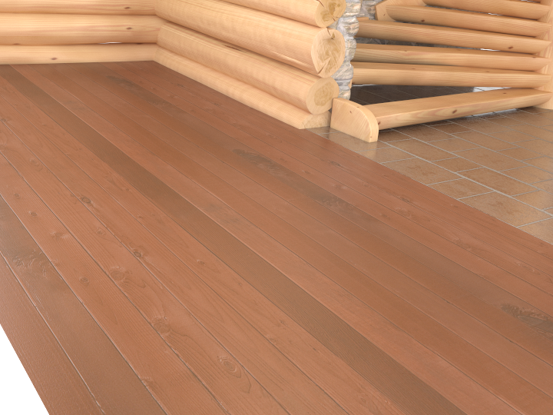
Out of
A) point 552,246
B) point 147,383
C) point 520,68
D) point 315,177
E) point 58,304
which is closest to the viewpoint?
point 147,383

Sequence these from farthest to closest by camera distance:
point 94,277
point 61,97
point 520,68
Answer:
point 520,68 → point 61,97 → point 94,277

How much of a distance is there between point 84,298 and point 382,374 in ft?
4.55

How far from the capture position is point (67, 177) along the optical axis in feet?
14.8

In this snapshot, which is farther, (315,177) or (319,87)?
(319,87)

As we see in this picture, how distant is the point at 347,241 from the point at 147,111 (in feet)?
9.70

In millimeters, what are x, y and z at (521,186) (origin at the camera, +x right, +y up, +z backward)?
(1865, 161, -5089)

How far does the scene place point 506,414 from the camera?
101 inches

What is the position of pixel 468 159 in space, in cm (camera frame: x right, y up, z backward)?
(160, 40, -562)

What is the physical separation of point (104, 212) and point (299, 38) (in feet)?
8.60

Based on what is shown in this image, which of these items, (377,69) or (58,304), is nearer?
(58,304)

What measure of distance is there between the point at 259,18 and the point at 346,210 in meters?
2.78

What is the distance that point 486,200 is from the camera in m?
4.73

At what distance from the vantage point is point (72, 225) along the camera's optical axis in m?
3.86

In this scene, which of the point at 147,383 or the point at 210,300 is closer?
the point at 147,383

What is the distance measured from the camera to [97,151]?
199 inches

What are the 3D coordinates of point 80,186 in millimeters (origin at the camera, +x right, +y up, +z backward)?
(-1245, 134, -4408)

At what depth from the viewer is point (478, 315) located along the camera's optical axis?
10.7ft

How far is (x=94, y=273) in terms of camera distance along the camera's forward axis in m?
3.37

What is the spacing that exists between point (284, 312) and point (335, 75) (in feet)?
11.2

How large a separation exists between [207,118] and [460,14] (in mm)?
3352

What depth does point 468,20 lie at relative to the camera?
25.0 feet

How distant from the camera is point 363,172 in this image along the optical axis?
16.7 ft
